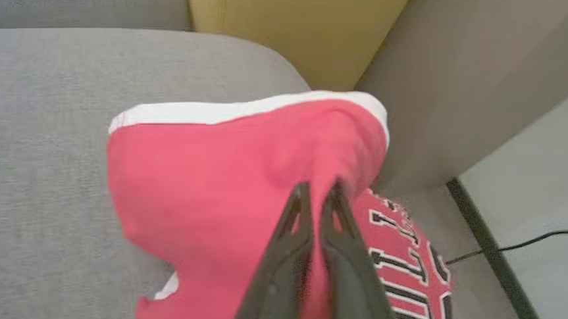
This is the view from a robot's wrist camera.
**Compared with the spot at (9, 200), is the spot at (384, 2) farther from the camera?
(a) Yes
(b) No**
a

**Please tell me whether the spot at (86, 189) or the spot at (40, 97) is farther from the camera.
(a) the spot at (86, 189)
(b) the spot at (40, 97)**
b

**Less than 20 inches between the lens and the spot at (393, 222)?
(a) No
(b) Yes**
b

**Estimate how far from the lens the spot at (114, 296) is.
(a) 37 inches
(b) 8 inches
(c) 17 inches**
b

**Judging from the image, how far is the spot at (393, 222) from the spot at (9, 200)?
(a) 5 inches
(b) 10 inches**
b

**How far does the camera sit from the spot at (44, 116)?
(a) 10 inches
(b) 3 inches
(c) 6 inches
(d) 17 inches**
a

**Not the pixel distance, the real one: how far is the spot at (114, 296) from the spot at (384, 2)?
(a) 18 inches
(b) 8 inches
(c) 27 inches
(d) 12 inches**
a

